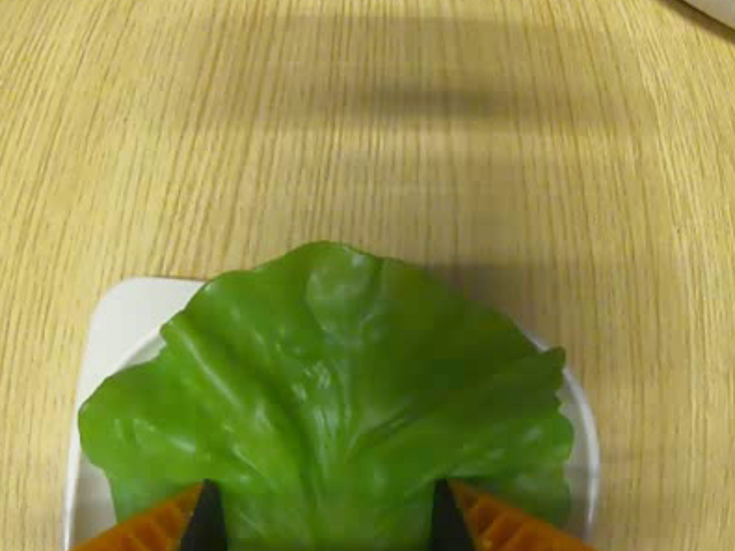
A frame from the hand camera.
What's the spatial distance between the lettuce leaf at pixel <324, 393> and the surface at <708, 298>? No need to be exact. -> The distance from the lettuce leaf at pixel <324, 393> to the surface at <708, 298> is 13 centimeters.
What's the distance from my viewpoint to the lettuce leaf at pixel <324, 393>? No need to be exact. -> The lettuce leaf at pixel <324, 393> is at a depth of 14 centimeters.
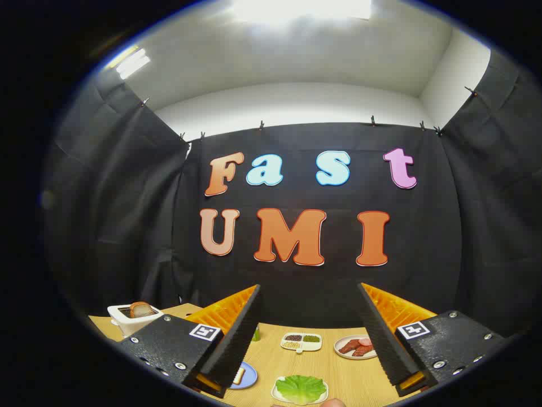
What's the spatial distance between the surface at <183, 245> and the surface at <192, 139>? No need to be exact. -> The distance from the surface at <183, 245> to the surface at <192, 139> is 98 centimeters.
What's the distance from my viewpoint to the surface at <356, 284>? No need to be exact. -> The surface at <356, 284> is at a depth of 72 centimeters.
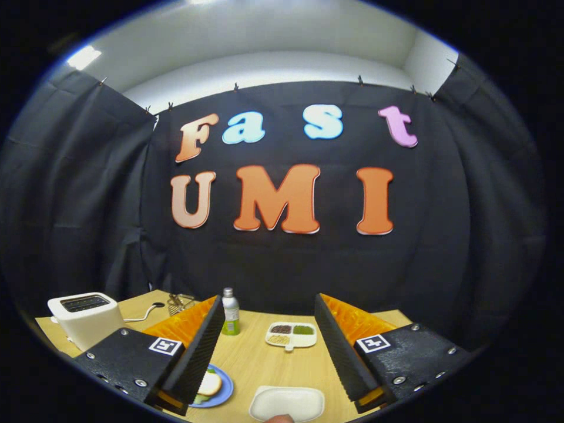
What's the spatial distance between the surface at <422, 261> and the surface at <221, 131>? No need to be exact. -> The distance from the surface at <422, 261> to the surface at <221, 131> is 119 centimeters.
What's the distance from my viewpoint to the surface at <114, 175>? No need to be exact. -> The surface at <114, 175> is at a depth of 81 centimeters.
